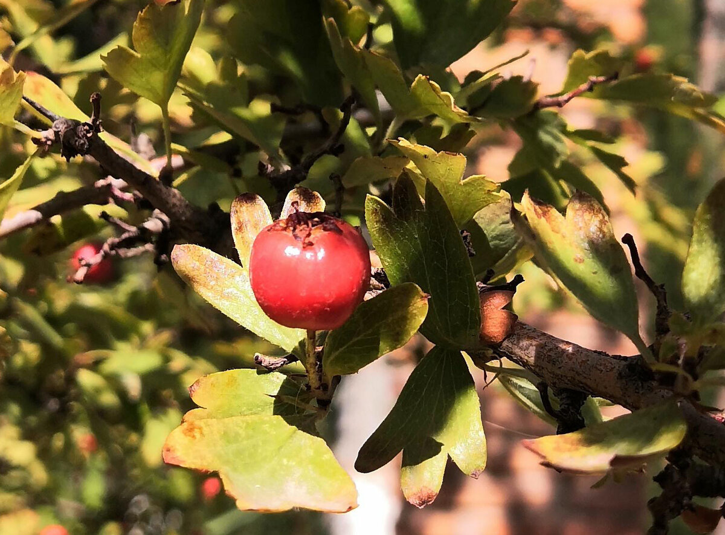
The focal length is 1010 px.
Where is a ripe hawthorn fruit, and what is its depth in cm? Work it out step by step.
Pixel: (309, 271)
Edges: (249, 272), (370, 268)
Size in pixels = sqrt((370 - 249)^2 + (272 - 268)^2) = 121 px
Physical size ≈ 1.2 cm
Distance from the camera = focal length * physical size / size in pixels = 1010 * 1.2 / 121 = 10.0 cm
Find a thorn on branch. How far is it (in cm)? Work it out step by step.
Pixel: (652, 288)
Edges: (627, 233), (668, 331)
Size in pixels = sqrt((668 - 627)^2 + (331 - 233)^2) = 106 px
Physical size ≈ 1.1 cm
Distance from the camera = focal length * physical size / size in pixels = 1010 * 1.1 / 106 = 10.5 cm
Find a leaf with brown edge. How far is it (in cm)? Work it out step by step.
Pixel: (264, 462)
Edges: (170, 433), (356, 491)
Size in pixels = sqrt((356 - 170)^2 + (491 - 433)^2) = 195 px
Physical size ≈ 1.9 cm
Distance from the camera = focal length * physical size / size in pixels = 1010 * 1.9 / 195 = 9.8 cm
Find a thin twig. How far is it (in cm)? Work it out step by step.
Pixel: (573, 93)
Edges: (531, 110), (618, 73)
Size in pixels = sqrt((618 - 531)^2 + (110 - 73)^2) = 95 px
Physical size ≈ 1.3 cm
Distance from the camera = focal length * physical size / size in pixels = 1010 * 1.3 / 95 = 13.8 cm
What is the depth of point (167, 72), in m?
0.12
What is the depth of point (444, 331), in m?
0.11
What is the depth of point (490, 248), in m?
0.12
